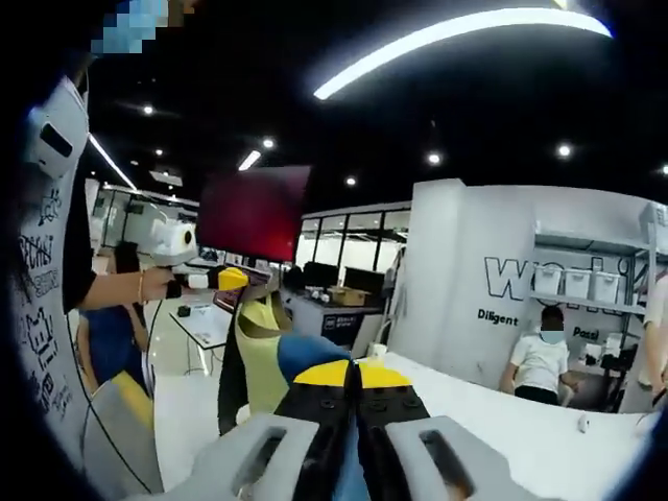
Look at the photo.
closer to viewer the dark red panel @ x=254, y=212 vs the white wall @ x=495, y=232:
The dark red panel.
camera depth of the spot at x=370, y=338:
9 ft.
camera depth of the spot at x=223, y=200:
3 ft.
